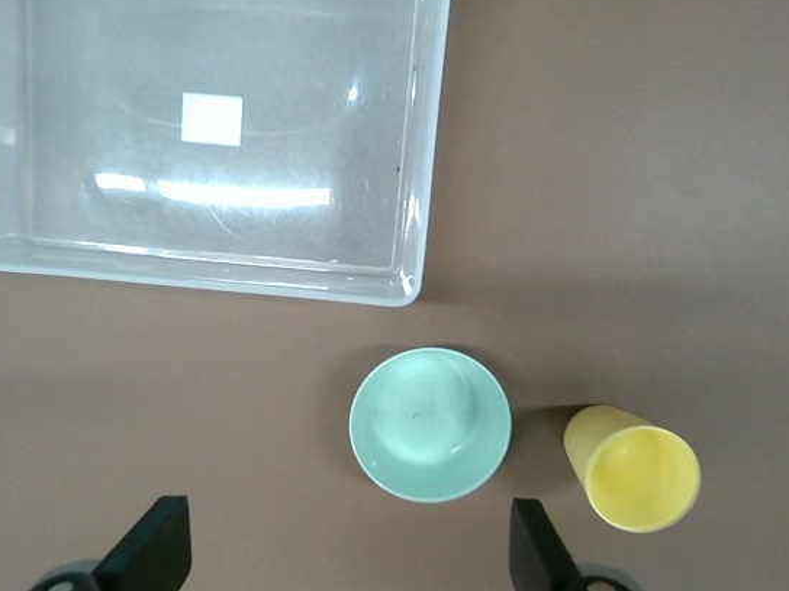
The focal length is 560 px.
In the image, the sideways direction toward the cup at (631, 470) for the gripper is right.
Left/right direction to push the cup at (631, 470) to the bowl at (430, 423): left.
